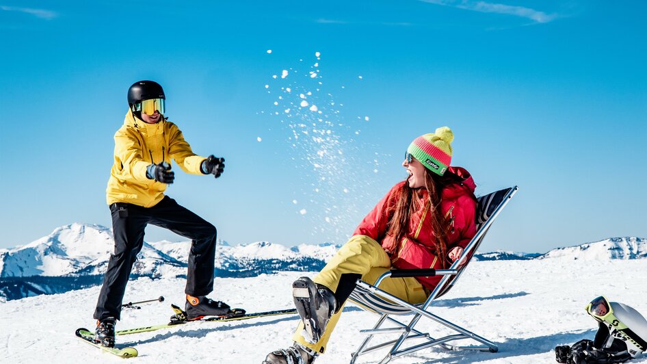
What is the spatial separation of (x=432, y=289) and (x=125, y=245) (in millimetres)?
2651

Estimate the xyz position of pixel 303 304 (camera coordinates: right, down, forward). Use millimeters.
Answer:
(-106, 643, 2994)

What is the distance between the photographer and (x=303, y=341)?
3.05m

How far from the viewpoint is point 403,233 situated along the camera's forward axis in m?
3.81

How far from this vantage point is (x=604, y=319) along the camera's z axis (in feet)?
9.97

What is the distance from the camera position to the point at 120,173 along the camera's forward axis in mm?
4895

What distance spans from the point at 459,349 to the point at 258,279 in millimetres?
5725

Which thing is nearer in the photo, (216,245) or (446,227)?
(446,227)

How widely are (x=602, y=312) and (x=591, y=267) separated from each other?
6.41m

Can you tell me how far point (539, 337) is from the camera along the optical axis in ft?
13.0

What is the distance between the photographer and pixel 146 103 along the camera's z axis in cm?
483

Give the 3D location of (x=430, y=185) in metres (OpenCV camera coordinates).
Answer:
(0.72, 0.03, 3.85)

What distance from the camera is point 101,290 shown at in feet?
16.0

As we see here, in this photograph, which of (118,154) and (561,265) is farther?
(561,265)

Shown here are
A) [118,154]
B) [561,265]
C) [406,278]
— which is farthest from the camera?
[561,265]

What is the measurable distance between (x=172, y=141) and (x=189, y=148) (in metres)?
0.17

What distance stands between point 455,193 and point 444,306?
103 inches

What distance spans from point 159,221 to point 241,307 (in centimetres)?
201

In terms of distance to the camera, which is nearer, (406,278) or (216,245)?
(406,278)

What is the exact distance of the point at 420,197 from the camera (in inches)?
153

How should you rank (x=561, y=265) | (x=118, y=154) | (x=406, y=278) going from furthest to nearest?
(x=561, y=265)
(x=118, y=154)
(x=406, y=278)

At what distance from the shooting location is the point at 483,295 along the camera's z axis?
22.5 ft

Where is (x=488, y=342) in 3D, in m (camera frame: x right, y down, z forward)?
(1.06, 1.03, 3.66)
